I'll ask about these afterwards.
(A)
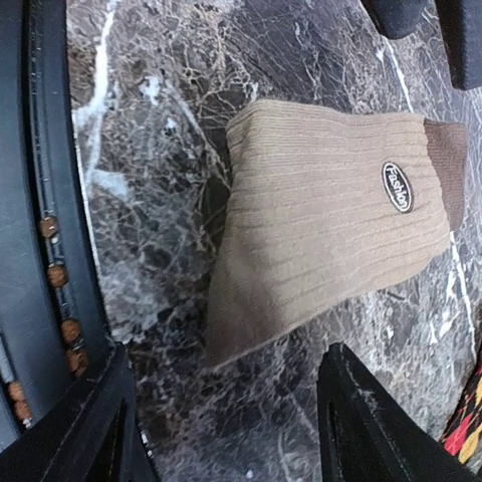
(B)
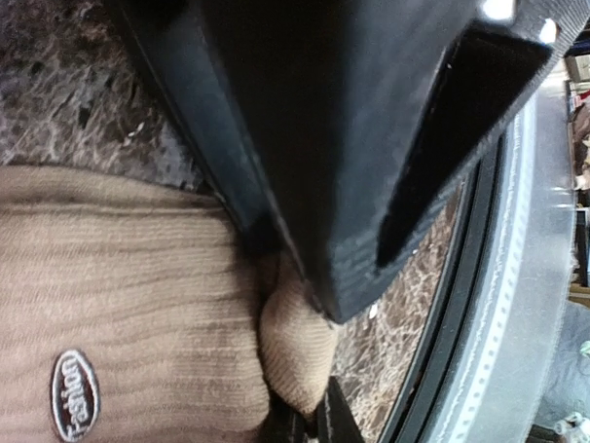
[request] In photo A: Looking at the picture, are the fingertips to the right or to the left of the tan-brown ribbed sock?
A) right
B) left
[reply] B) left
